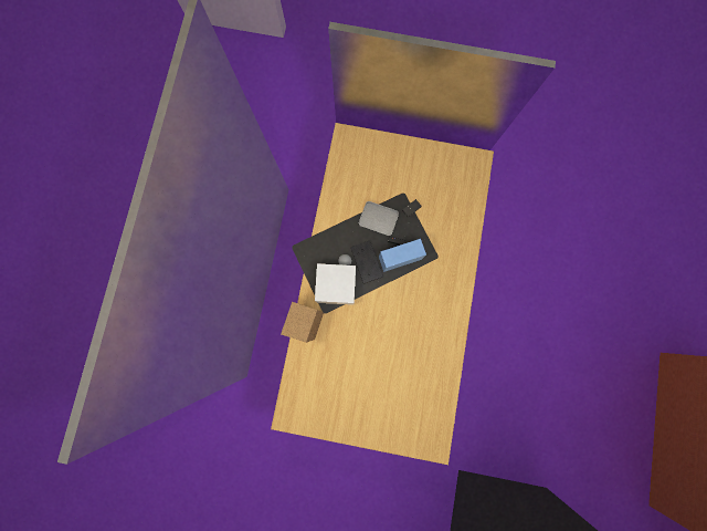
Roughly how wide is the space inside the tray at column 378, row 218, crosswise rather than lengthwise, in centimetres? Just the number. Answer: 8.7
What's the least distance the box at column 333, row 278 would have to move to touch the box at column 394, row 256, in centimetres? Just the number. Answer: 8.6
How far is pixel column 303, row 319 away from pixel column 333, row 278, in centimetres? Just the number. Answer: 20.6
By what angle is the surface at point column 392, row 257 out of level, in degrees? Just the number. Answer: 1
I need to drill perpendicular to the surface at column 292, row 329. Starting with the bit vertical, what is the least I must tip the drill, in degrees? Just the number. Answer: 0
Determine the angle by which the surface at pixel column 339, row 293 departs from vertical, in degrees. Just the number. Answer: 90
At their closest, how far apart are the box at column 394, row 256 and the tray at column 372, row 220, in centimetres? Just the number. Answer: 5.3
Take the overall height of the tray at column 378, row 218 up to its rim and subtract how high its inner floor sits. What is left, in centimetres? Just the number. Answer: 1.8
